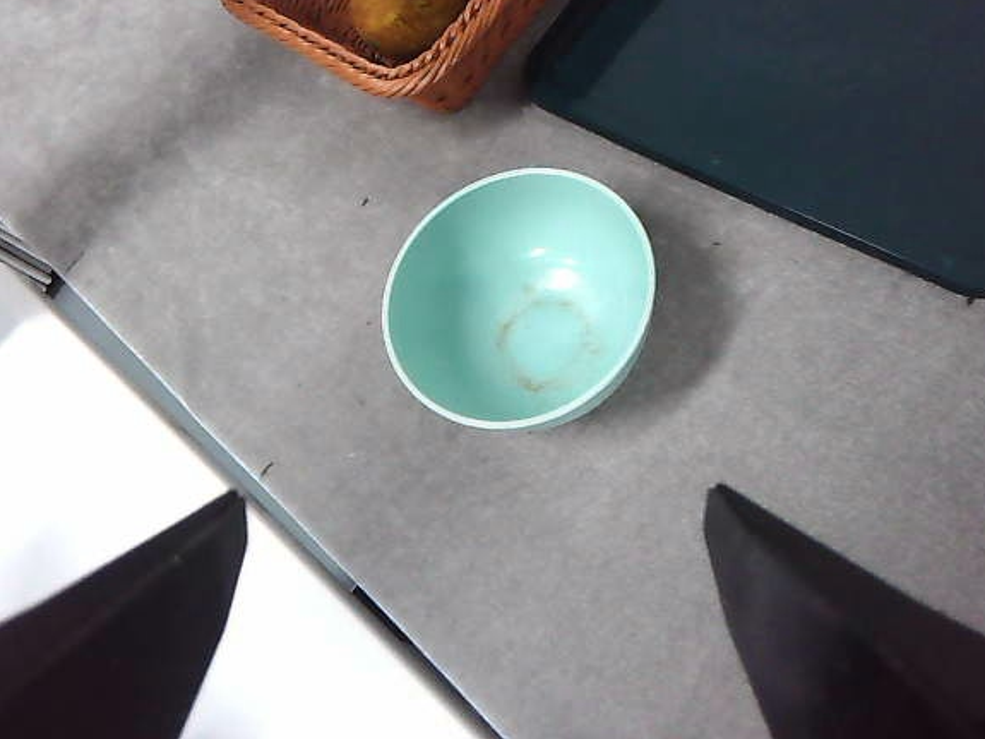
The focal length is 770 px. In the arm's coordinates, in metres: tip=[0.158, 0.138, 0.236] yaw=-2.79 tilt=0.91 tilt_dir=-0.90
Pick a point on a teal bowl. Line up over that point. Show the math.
Teal bowl: pixel (518, 302)
Spot straight below the gripper: (682, 641)
Gap right in the picture ~ -0.058 m
Gap up in the picture ~ 0.155 m
Picture right, in the arm's axes = (cos(yaw), sin(yaw)) = (cos(-2.79), sin(-2.79)) = (-0.939, -0.344)
Picture up, in the arm's axes = (-sin(yaw), cos(yaw)) = (0.344, -0.939)
Move = gap right * picture right + gap up * picture up = -0.058 * (-0.939, -0.344) + 0.155 * (0.344, -0.939) = (0.108, -0.126) m
Target = tip + move = (0.158, 0.138) + (0.108, -0.126) = (0.266, 0.012) m
Distance to move = sqrt(0.108**2 + (-0.126)**2) = 0.166 m
Lined up before the move (within 0.02 m)? 0.166 >= 0.02, so no
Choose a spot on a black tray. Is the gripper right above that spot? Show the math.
Black tray: pixel (814, 64)
Spot straight below the gripper: (682, 641)
Gap right in the picture ~ 0.094 m
Gap up in the picture ~ 0.254 m
Picture right, in the arm's axes = (cos(yaw), sin(yaw)) = (cos(-2.79), sin(-2.79)) = (-0.939, -0.344)
Picture up, in the arm's axes = (-sin(yaw), cos(yaw)) = (0.344, -0.939)
Move = gap right * picture right + gap up * picture up = 0.094 * (-0.939, -0.344) + 0.254 * (0.344, -0.939) = (-0.001, -0.271) m
Target = tip + move = (0.158, 0.138) + (-0.001, -0.271) = (0.157, -0.133) m
Distance to move = sqrt((-0.001)**2 + (-0.271)**2) = 0.271 m
Lined up (within 0.02 m)? 0.271 >= 0.02, so no
